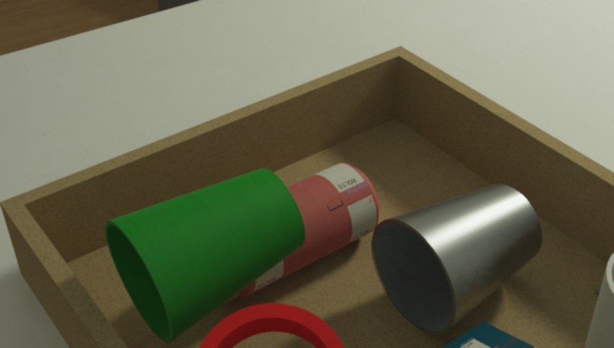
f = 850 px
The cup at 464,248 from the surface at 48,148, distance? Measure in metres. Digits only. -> 0.440
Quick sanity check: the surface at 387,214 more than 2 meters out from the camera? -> no
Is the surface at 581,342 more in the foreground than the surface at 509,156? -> yes
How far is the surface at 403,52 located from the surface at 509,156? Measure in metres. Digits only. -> 0.154
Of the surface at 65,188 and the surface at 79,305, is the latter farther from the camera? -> no
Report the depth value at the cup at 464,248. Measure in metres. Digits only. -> 0.589
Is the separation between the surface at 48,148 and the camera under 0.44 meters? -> no
